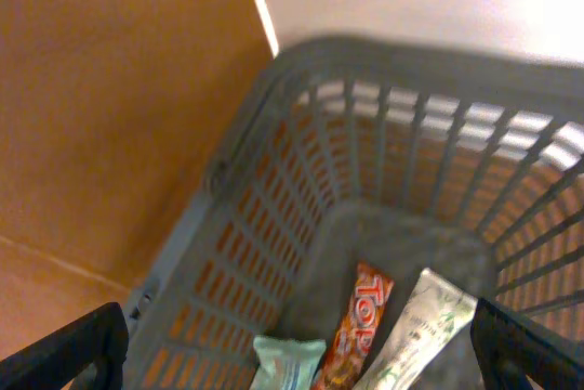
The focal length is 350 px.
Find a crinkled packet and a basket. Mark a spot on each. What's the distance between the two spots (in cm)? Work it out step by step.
Crinkled packet: pixel (335, 372), depth ≈ 39.8 cm
Basket: pixel (412, 158), depth ≈ 39.0 cm
Gap across the image ≈ 25.6 cm
Depth gap = 39.8 - 39.0 = 0.8 cm
Straight-line distance = √(gap across the image² + depth gap²) = √(25.6² + 0.8²) = 25.6 cm
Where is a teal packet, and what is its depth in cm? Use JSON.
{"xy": [290, 356], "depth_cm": 39.6}
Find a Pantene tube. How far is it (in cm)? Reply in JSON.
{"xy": [441, 307], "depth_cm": 40.2}
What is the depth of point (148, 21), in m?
0.359
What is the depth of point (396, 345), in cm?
39.8
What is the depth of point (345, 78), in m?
0.323
